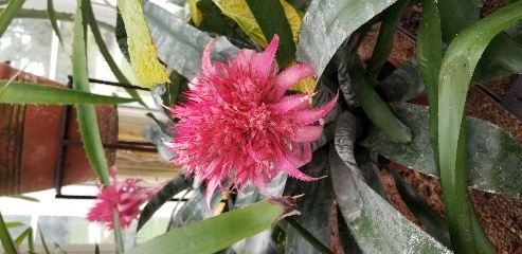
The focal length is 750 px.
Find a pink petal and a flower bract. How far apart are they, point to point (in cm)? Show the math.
Pink petal: pixel (291, 78), depth ≈ 61.1 cm
Flower bract: pixel (246, 121), depth ≈ 59.1 cm
Gap in the image plane ≈ 5.1 cm
Depth gap = 61.1 − 59.1 = 2.0 cm
Total distance = √(gap in the image plane² + depth gap²) = √(5.1² + 2.0²) = 5.5 cm
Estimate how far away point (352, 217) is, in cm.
62.9
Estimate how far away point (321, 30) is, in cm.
61.0
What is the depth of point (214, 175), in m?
0.631
